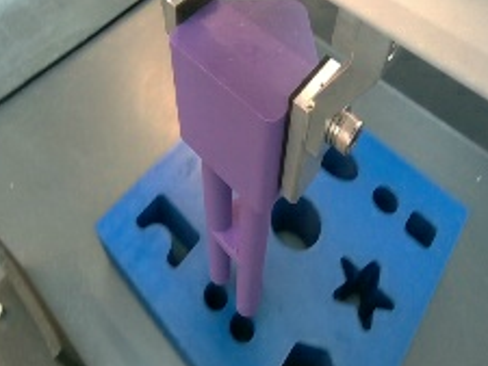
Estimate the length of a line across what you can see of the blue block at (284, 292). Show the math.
Physical size ≈ 23.0 cm
Edges: (188, 365), (430, 184)
Apparent size = √((430 - 188)² + (365 - 184)²) = 302 px
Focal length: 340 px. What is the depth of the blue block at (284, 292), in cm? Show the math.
Distance from the camera = focal length × physical size / apparent size = 340 × 23.0 / 302 = 25.9 cm
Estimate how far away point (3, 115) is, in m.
0.390
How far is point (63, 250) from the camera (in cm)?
31.7
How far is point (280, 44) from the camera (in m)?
0.125
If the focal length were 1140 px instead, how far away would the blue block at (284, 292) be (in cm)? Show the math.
Distance from the camera = focal length × physical size / apparent size = 1140 × 23.0 / 302 = 86.8 cm
